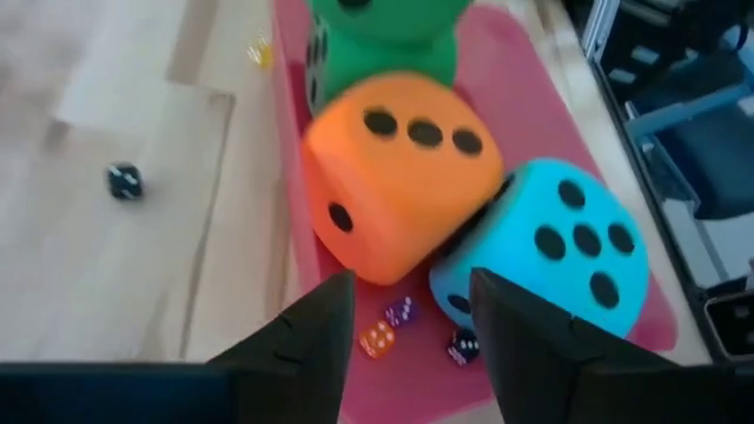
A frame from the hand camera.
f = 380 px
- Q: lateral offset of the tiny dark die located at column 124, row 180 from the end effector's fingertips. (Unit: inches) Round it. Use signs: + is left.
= +5
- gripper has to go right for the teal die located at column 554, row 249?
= Yes.
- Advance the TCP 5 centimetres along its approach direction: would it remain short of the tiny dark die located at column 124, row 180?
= Yes.
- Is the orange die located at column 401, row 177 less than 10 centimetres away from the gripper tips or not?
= Yes.
